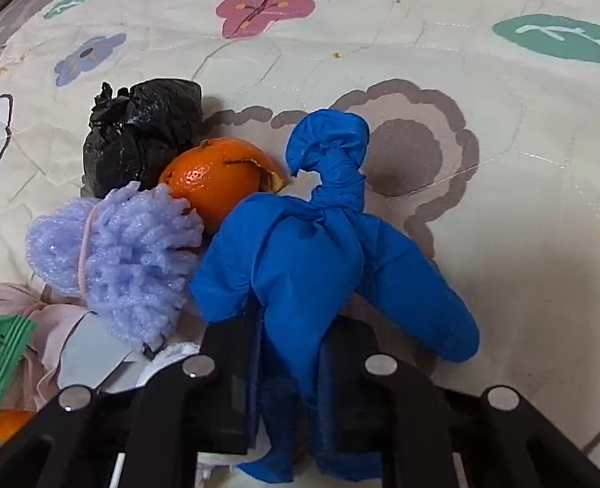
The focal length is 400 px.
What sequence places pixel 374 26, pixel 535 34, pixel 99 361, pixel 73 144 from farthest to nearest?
pixel 73 144
pixel 374 26
pixel 535 34
pixel 99 361

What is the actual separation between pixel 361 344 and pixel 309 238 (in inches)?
1.20

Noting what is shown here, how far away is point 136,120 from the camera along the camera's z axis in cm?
16.6

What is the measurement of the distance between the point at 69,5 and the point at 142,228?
20.75 inches

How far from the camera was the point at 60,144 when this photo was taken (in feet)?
0.87

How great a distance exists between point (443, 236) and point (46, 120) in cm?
32.1

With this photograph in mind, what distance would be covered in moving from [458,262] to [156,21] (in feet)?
1.10

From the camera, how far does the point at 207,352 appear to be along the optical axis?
90 mm

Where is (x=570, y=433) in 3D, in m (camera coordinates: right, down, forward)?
(0.093, 0.070, 0.106)

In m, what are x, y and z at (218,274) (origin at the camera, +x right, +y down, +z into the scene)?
(-0.026, 0.010, 0.126)

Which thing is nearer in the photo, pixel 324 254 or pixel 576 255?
pixel 324 254

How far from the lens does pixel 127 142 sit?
0.531 feet

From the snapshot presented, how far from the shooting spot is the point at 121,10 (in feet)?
1.17

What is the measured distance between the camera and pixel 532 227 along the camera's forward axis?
14.4 cm

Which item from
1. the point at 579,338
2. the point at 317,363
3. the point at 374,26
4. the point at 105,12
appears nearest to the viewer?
the point at 317,363

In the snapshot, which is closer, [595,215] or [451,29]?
[595,215]

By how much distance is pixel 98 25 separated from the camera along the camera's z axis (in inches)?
13.90

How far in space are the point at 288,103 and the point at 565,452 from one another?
0.20 m

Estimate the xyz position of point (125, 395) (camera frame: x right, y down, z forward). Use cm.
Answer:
(-3.8, 3.5, 7.9)

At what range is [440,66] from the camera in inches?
7.61

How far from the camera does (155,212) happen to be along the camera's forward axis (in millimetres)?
139

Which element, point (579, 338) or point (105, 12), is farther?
point (105, 12)

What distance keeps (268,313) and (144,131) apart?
0.373ft
